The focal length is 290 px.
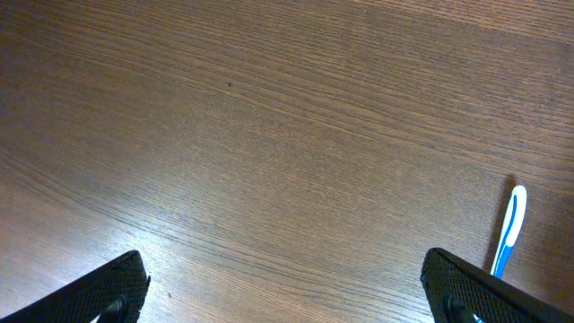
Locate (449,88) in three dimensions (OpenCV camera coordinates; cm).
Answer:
(13.1, -6.0, 23.4)

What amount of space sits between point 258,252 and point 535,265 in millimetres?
242

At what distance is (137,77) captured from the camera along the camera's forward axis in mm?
293

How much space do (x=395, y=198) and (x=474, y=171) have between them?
6.7 cm

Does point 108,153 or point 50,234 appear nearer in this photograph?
point 108,153

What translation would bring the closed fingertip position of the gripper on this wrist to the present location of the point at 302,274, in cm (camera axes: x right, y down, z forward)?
(1.6, 7.7, 19.2)

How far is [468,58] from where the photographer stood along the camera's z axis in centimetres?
22.8

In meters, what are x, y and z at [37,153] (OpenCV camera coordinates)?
(-0.292, -0.010, 0.336)

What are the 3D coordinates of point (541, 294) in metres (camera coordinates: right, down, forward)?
(0.213, 0.111, 0.242)

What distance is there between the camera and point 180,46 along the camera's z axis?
27.8 centimetres

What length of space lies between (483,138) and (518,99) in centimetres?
3.8

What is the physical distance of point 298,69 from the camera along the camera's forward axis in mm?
258

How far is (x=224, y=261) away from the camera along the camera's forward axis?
30.3 cm

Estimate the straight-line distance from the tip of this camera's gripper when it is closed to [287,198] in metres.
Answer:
0.183

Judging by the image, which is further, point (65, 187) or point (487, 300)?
point (65, 187)

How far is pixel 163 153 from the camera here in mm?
300

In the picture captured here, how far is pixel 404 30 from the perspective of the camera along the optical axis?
0.771 feet

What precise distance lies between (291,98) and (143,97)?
15.3 centimetres

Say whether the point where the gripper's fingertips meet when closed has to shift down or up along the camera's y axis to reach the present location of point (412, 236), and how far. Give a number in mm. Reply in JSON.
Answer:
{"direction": "down", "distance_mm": 32}

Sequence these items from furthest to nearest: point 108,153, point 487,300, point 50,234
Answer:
point 50,234 > point 108,153 > point 487,300

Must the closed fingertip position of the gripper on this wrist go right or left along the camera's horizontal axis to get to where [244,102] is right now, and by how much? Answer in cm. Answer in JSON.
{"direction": "left", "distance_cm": 4.0}

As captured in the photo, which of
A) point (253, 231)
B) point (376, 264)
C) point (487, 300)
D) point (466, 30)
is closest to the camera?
point (487, 300)

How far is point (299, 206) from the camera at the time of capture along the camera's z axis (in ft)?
0.909

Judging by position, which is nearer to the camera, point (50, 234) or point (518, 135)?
point (518, 135)

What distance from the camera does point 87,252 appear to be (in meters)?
0.342

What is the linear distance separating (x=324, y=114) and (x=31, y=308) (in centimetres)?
22.8
